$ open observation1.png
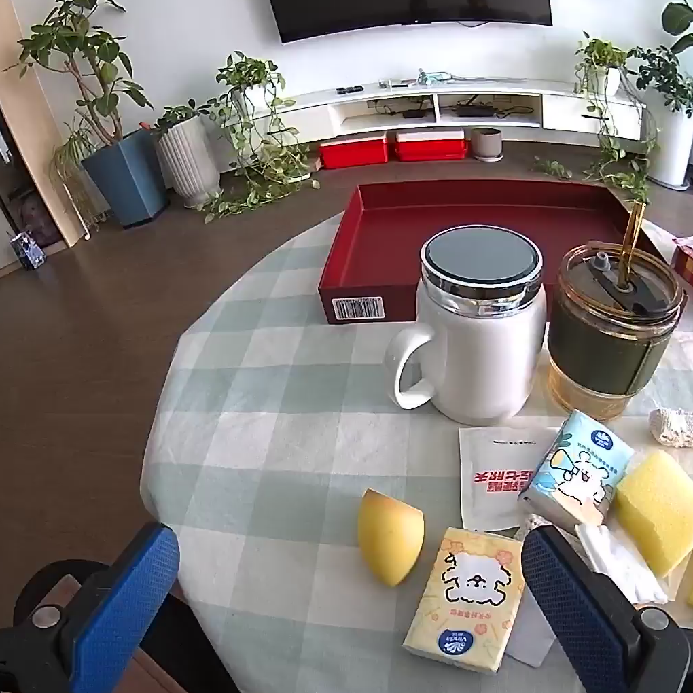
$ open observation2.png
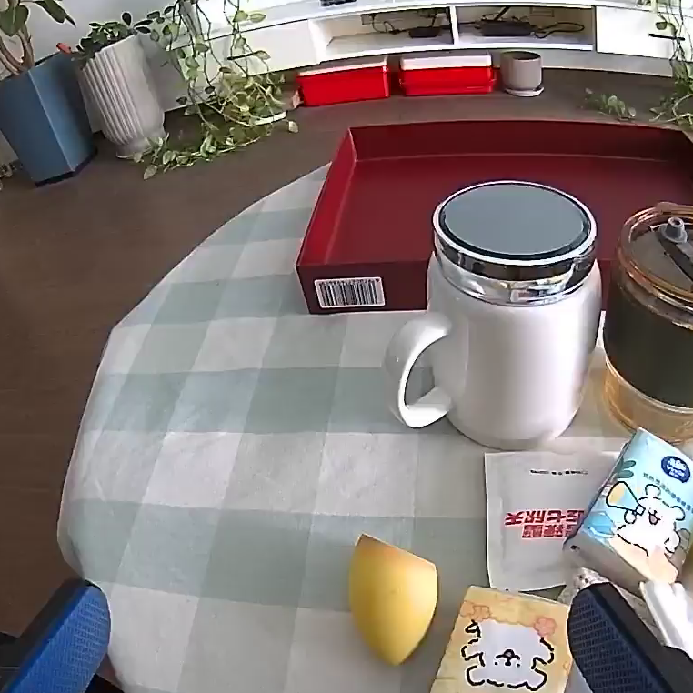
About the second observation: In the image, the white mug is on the right.
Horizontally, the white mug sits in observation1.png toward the right.
